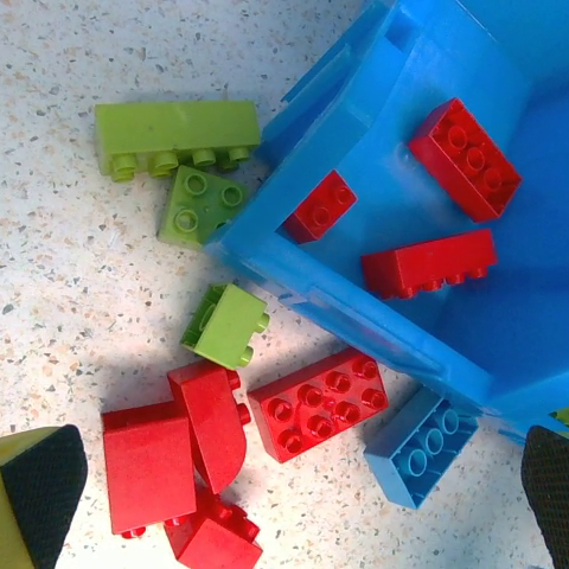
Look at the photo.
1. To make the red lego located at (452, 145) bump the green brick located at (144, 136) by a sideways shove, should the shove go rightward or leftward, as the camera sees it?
Leftward
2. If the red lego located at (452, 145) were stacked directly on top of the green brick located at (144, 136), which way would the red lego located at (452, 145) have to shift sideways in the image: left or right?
Left
